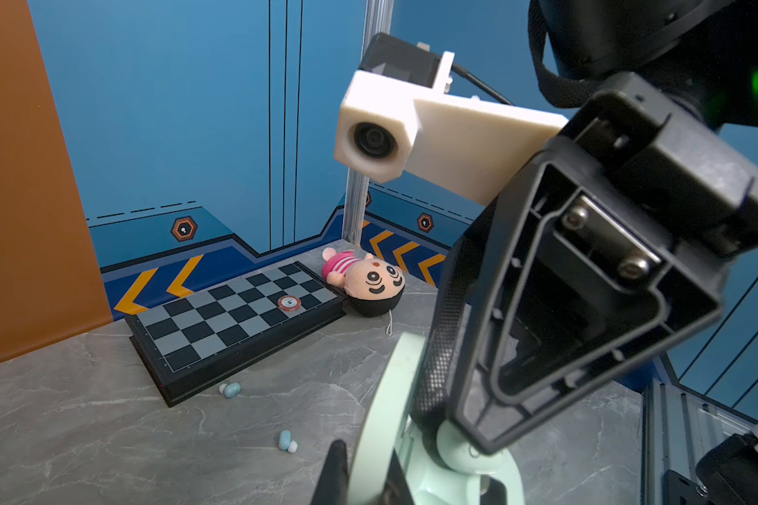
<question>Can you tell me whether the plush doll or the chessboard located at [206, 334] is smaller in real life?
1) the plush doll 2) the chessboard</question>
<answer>1) the plush doll</answer>
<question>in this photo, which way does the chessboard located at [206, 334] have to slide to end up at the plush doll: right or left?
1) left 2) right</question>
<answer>2) right</answer>
